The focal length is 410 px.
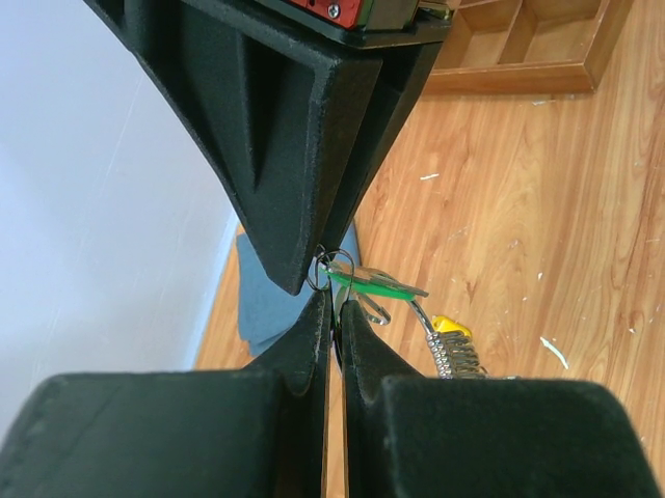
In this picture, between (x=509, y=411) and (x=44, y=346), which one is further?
(x=44, y=346)

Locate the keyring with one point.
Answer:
[325, 263]

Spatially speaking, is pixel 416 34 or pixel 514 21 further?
pixel 514 21

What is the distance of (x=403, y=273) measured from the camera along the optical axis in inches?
19.54

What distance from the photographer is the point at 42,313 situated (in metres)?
0.617

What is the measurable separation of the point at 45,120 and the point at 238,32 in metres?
0.669

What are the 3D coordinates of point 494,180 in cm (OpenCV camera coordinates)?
(17.1, -8.1, 44.8)

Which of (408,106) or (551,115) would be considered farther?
(551,115)

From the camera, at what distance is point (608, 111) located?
1.262 feet

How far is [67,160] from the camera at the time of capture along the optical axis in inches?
24.20

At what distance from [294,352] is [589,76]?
1.405 feet

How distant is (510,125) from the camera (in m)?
0.451

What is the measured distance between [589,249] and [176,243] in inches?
25.57

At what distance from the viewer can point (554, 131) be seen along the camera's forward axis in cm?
41.5

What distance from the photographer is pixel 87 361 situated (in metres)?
0.668

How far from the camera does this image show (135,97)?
668mm

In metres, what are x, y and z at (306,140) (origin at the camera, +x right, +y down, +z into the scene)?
(-0.007, -0.025, 0.091)

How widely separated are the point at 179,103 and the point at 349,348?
0.260 feet
